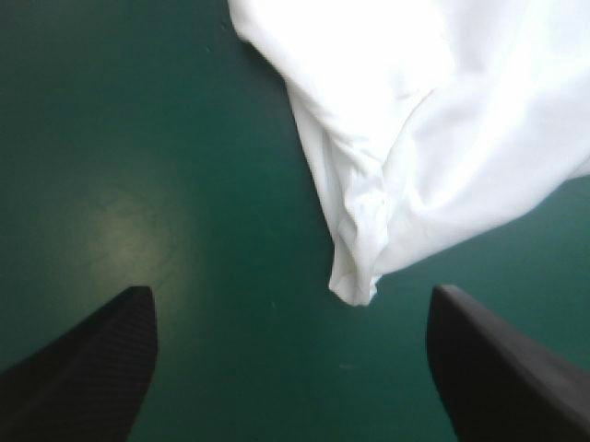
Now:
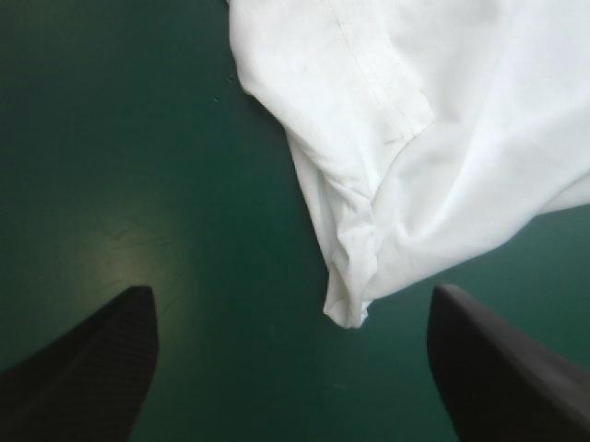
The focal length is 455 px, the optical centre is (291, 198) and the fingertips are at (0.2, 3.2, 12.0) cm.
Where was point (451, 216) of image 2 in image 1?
[470, 182]
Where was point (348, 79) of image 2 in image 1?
[358, 21]
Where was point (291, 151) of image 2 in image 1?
[292, 106]
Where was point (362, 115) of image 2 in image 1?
[374, 64]
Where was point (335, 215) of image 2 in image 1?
[341, 181]
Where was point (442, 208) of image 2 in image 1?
[461, 173]
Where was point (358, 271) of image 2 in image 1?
[367, 243]
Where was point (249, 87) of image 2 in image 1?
[244, 30]
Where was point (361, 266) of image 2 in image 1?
[371, 238]
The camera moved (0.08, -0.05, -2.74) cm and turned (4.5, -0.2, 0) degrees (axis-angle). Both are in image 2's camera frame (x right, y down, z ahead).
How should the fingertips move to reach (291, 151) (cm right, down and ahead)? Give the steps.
In image 1: (292, 106)
Lens distortion: small
Corrected for the turn = (292, 106) rotated by (-4.5, 0.2, 0) degrees = (294, 143)
Parallax in y = 143 - 151 = -8 px, too small to triangulate
Depth: about 25.4 cm
Right of the camera = (x - centre x) * depth / focal length = (291 - 291) * 25.4 / 455 = 0.0 cm
Down from the camera = (y - centre y) * depth / focal length = (151 - 198) * 25.4 / 455 = -2.6 cm
From the fingertips = (right, down, depth) - fingertips = (0.0, -2.6, 25.4) - (0.2, 3.2, 12.0) = (-0.2, -5.8, 13.4) cm
Between the fingers? no
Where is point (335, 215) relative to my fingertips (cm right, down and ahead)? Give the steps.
In image 1: (341, 181)
Lens distortion: small
Corrected for the turn = (341, 181) rotated by (-4.5, 0.2, 0) degrees = (343, 217)
Parallax in x = 343 - 335 = 8 px, too small to triangulate
Depth: about 24.0 cm
Right of the camera = (x - centre x) * depth / focal length = (335 - 291) * 24.0 / 455 = 2.3 cm
Down from the camera = (y - centre y) * depth / focal length = (215 - 198) * 24.0 / 455 = 0.9 cm
From the fingertips = (right, down, depth) - fingertips = (2.3, 0.9, 24.0) - (0.2, 3.2, 12.0) = (2.1, -2.3, 12.0) cm
Between the fingers? no
